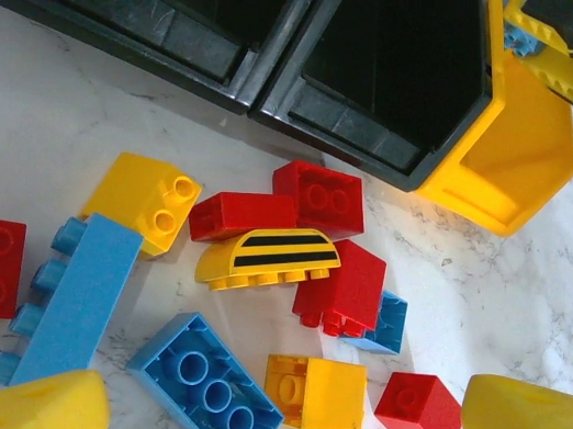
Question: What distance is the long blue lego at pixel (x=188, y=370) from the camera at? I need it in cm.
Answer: ~17 centimetres

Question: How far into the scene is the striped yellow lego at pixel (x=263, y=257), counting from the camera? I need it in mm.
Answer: ~184 millimetres

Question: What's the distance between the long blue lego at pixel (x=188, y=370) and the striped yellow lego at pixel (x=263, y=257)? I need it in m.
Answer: ~0.06 metres

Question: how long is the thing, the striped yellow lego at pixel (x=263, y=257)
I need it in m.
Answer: ~0.07 metres

